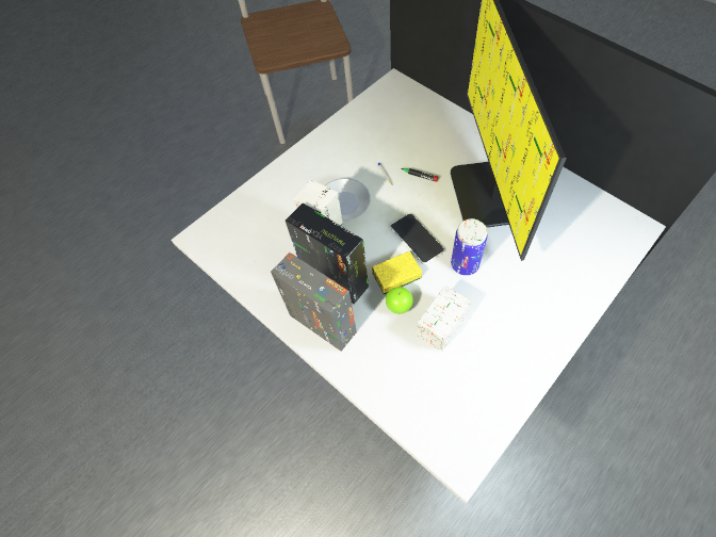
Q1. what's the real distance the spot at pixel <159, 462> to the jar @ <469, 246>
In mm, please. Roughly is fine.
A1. 1446 mm

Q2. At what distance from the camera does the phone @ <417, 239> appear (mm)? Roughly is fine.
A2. 1326 mm

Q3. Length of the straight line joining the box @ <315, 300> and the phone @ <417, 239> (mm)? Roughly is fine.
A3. 410 mm

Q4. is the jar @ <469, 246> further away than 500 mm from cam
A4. Yes

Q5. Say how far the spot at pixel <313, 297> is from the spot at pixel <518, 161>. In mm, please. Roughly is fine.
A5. 527 mm

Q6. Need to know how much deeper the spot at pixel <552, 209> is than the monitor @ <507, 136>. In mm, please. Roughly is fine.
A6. 221 mm

